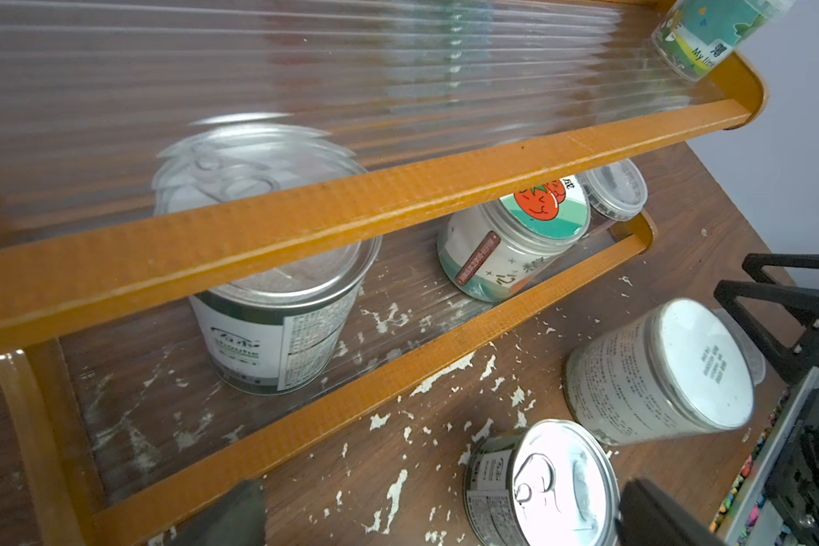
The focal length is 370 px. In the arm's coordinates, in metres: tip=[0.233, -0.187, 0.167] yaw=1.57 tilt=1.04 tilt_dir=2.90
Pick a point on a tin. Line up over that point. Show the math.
Tin: at (539, 480)
Where the gripper would land: (340, 510)
Error right in the image ≈ 0.099 m
Error up in the image ≈ 0.013 m
Image right, in the arm's axes = (cos(yaw), sin(yaw)) = (cos(1.57), sin(1.57)) = (0.001, 1.000)
Image up, in the arm's axes = (-sin(yaw), cos(yaw)) = (-1.000, 0.001)
Move = error right × image right + error up × image up = 0.099 × (0.001, 1.000) + 0.013 × (-1.000, 0.001) = (-0.013, 0.099) m
New position = tip + move = (0.233, -0.187) + (-0.013, 0.099) = (0.220, -0.088) m
Distance to move = √((-0.013)² + 0.099²) = 0.100 m
Lined up already (within 0.02 m)? 0.100 ≥ 0.02, so no
